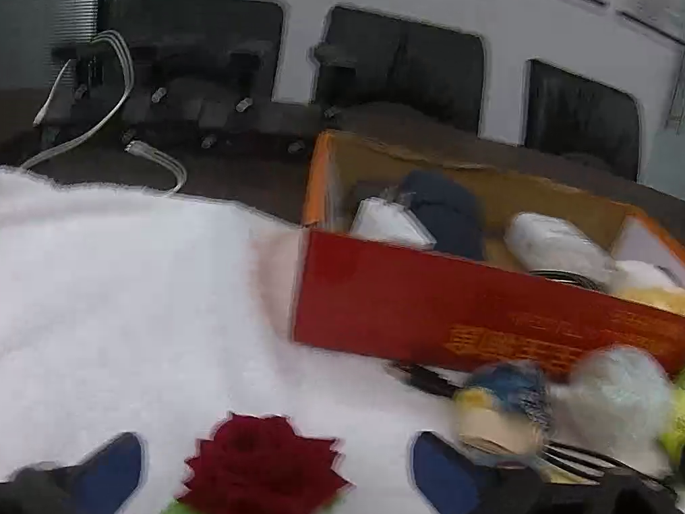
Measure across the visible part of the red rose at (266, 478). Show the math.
True size ≈ 5.2 cm
Opposite edges: (196, 447), (328, 507)
Size in the image = √((328 − 196)² + (507 − 447)²) = 145 px
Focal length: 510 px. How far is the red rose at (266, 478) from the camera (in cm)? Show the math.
Distance from the camera = focal length × true size ÷ size in the image = 510 × 5.2 ÷ 145 = 18.3 cm
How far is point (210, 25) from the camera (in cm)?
122.9
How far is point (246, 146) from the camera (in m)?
0.544
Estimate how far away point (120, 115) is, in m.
0.525
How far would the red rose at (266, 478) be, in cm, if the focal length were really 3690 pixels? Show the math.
Distance from the camera = focal length × true size ÷ size in the image = 3690 × 5.2 ÷ 145 = 132.3 cm
